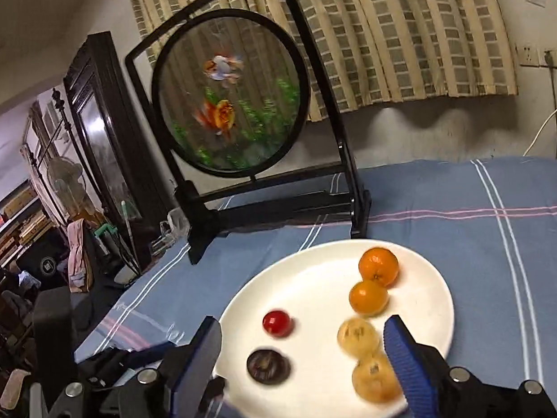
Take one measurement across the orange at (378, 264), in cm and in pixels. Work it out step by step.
Real span: about 4.6 cm
Endpoints: (360, 258), (398, 272)
Span in pixels = sqrt((398 - 360)^2 + (272 - 258)^2) = 40 px
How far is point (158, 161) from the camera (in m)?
1.441
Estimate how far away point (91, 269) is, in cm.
156.4
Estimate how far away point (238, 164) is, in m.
0.456
